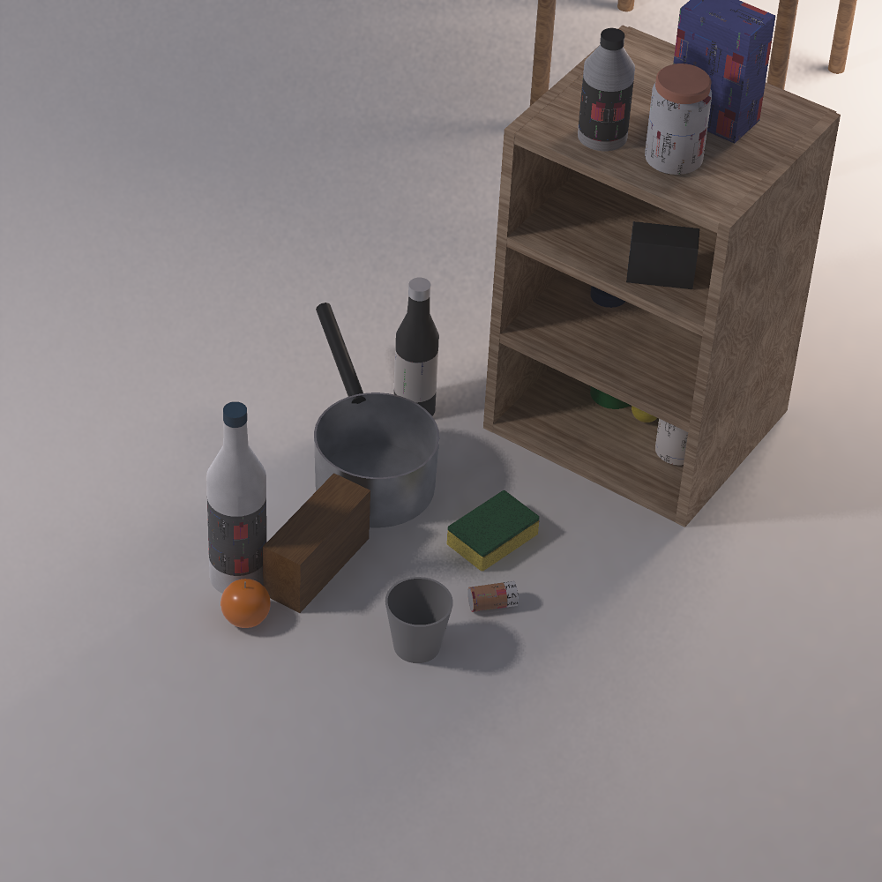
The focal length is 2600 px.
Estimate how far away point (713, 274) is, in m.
3.249
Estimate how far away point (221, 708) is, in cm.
328.4
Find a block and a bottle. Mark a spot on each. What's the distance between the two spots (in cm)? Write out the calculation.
Block: at (316, 542), depth ≈ 337.3 cm
Bottle: at (235, 505), depth ≈ 330.7 cm
Gap across the image ≈ 11.1 cm
Depth gap = 337.3 − 330.7 = 6.6 cm
Straight-line distance = √(gap across the image² + depth gap²) = √(11.1² + 6.6²) = 12.9 cm
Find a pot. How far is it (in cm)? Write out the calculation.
Position in the image: (376, 442)
Edges: (321, 414), (431, 416)
Size in the image = √((431 − 321)² + (416 − 414)²) = 110 px
Real size ≈ 15.1 cm
Depth = focal length × real size / size in the image = 2600 × 15.1 / 110 = 356.9 cm
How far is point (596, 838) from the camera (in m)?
3.160
